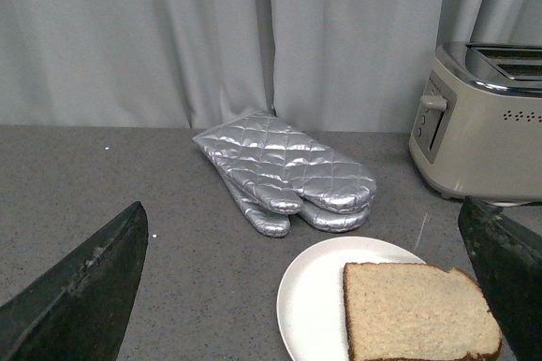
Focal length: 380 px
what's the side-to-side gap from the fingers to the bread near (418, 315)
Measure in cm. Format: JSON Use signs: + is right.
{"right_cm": 14.2}

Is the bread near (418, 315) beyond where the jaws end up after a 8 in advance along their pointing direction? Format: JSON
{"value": false}

